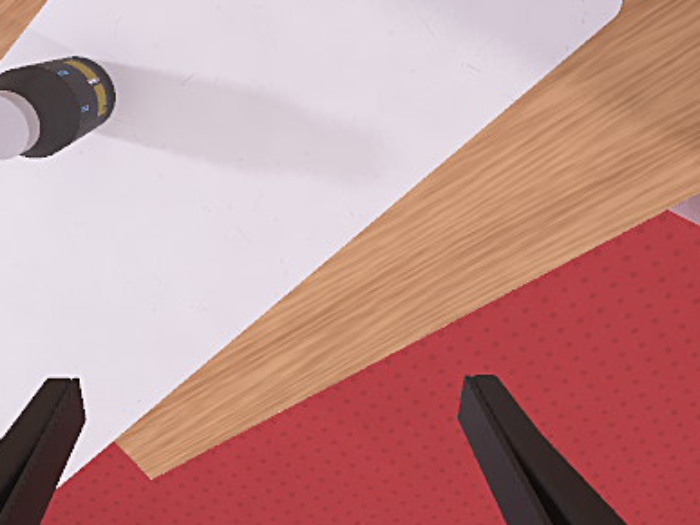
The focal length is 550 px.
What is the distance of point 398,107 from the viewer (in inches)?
14.46

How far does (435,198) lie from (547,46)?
0.381 ft

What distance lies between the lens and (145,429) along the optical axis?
17.86 inches

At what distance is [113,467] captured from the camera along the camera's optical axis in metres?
1.28

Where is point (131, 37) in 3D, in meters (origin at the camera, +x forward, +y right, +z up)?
(0.325, -0.138, 0.142)

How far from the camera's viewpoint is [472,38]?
35.6 cm

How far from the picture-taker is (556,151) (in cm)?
39.5

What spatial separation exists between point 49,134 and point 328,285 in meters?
0.23

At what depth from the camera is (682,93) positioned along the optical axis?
390mm

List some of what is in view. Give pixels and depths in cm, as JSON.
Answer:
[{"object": "bottle", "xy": [40, 109], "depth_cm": 24.4}]

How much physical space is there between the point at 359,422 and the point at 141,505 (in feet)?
1.97

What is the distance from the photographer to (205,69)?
1.114 ft

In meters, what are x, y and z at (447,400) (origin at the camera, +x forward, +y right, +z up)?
(1.305, 0.215, -0.315)

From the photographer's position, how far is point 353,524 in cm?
144.1
